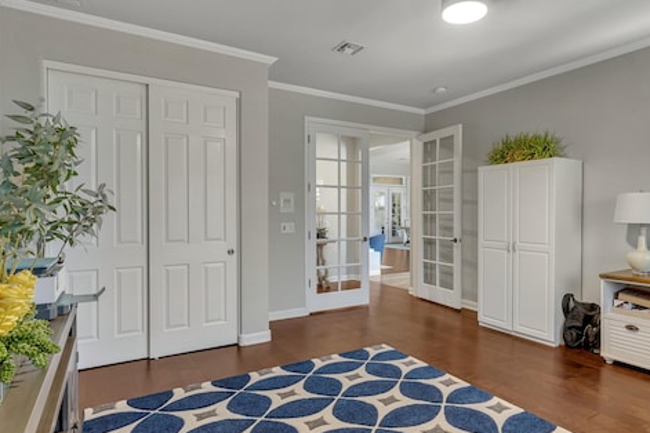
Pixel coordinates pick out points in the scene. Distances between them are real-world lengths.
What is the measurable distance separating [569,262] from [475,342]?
3.71ft

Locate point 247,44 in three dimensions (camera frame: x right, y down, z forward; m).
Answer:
(-0.63, -1.43, 3.58)

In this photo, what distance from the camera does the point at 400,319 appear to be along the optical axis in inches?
180

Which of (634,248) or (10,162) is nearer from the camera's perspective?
(10,162)

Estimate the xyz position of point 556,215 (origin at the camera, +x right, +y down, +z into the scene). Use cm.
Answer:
(206, -1, 356)

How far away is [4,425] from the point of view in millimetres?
932

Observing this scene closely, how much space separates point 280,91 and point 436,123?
2139mm

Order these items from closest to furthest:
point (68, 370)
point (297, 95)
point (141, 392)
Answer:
point (68, 370) < point (141, 392) < point (297, 95)

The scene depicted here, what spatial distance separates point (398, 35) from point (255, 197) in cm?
181

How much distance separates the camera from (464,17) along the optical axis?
95.0 inches

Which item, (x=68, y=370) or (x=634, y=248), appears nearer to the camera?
(x=68, y=370)

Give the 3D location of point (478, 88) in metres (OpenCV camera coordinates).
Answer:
(1.76, -1.46, 4.68)

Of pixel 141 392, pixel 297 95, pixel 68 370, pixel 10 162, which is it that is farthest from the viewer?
pixel 297 95

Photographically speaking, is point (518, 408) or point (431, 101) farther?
point (431, 101)

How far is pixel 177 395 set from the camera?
9.05 ft

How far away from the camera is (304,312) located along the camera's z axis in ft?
15.7

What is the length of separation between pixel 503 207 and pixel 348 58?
207 centimetres

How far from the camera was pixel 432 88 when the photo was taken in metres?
4.70

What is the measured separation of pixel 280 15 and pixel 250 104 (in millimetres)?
915

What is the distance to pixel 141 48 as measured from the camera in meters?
3.37

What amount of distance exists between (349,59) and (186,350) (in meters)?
2.94

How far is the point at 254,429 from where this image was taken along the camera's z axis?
7.51 feet

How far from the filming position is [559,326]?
3.60 meters
